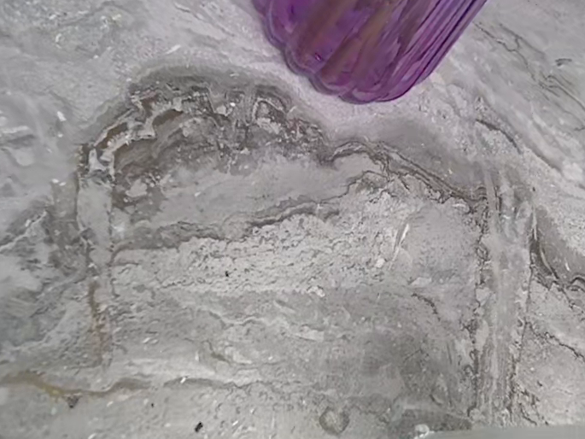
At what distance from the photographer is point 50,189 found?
0.22m

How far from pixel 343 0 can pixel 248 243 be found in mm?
106

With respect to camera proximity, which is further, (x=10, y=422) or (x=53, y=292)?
(x=53, y=292)

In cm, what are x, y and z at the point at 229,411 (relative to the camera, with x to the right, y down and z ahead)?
(-2.4, 7.0, 22.1)

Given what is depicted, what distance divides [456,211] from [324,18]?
12.5cm

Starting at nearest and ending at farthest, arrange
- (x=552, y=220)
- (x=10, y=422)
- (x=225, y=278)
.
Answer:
(x=10, y=422), (x=225, y=278), (x=552, y=220)

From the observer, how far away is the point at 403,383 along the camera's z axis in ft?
0.86

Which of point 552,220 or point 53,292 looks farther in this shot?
point 552,220

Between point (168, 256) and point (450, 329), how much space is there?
146mm

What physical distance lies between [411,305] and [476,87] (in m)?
0.16

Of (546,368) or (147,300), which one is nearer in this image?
(147,300)

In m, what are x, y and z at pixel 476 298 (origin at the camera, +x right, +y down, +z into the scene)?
(0.102, 0.041, 0.303)

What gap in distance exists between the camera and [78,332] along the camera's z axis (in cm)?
20.8

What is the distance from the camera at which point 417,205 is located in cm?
30.8

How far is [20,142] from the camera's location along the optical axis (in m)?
0.22

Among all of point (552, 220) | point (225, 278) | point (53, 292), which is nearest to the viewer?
point (53, 292)

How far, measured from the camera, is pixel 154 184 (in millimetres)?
242

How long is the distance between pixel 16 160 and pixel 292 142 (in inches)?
4.65

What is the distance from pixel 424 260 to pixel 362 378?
75mm

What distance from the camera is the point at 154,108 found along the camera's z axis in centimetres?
25.5

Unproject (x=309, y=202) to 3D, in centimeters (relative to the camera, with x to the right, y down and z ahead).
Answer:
(0.9, -0.7, 27.4)

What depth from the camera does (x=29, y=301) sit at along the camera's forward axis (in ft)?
0.67

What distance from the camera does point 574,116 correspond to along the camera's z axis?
16.40 inches
